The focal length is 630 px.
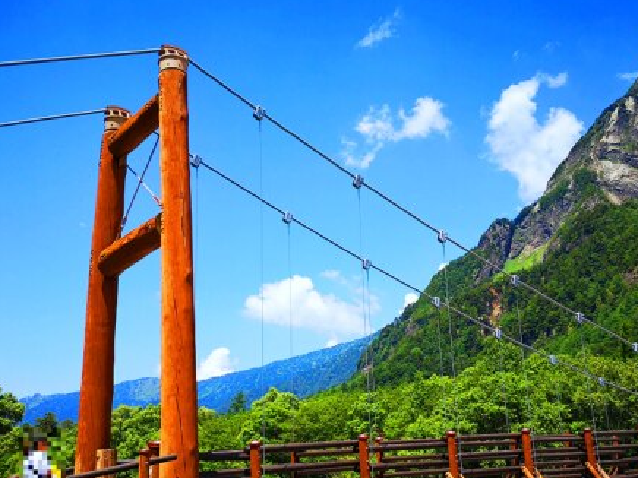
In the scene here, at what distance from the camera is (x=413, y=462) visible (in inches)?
436

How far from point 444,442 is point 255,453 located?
476 centimetres

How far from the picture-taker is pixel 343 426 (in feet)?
139

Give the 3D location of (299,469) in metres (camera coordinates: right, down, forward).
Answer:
(-0.29, 3.34, 8.94)

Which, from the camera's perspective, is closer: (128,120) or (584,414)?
(128,120)

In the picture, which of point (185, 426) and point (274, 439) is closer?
point (185, 426)

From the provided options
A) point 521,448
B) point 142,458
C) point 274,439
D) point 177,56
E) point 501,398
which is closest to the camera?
point 142,458

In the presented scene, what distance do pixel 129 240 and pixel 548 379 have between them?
43.9 meters

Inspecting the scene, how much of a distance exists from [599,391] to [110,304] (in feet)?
151

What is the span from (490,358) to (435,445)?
139 feet

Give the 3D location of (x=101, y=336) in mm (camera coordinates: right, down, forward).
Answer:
(-3382, 1531, 9791)

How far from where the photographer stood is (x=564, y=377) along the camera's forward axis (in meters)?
48.1

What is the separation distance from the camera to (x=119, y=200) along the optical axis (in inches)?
417

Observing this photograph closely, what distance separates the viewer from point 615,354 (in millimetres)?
75817

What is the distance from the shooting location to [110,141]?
10.6 meters

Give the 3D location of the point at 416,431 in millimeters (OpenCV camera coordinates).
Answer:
(5896, 11703, 37566)

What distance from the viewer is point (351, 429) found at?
41.1 m

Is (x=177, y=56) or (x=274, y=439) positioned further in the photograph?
(x=274, y=439)

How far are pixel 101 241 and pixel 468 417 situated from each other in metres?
29.2

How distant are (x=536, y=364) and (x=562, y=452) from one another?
43119 millimetres

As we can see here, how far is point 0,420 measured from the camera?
3293cm

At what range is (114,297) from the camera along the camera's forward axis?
10.1 m

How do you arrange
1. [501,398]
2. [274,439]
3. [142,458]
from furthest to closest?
[274,439]
[501,398]
[142,458]
